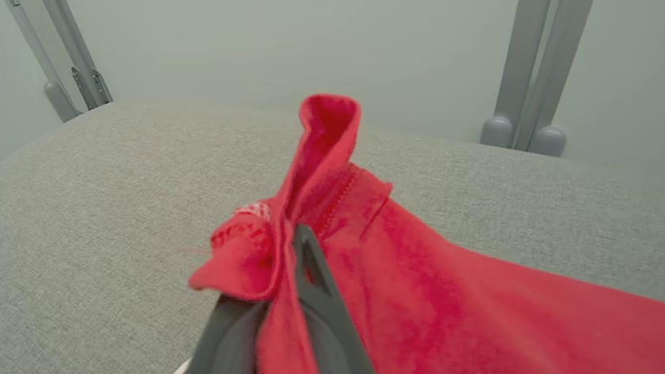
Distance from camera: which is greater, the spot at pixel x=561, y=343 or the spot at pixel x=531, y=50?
spot at pixel x=531, y=50

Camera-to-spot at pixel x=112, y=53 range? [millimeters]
956

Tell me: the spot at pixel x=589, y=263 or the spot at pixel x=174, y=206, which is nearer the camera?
spot at pixel x=589, y=263

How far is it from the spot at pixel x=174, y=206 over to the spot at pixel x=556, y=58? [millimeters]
515

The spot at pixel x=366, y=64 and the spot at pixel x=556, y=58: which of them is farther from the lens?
spot at pixel x=366, y=64

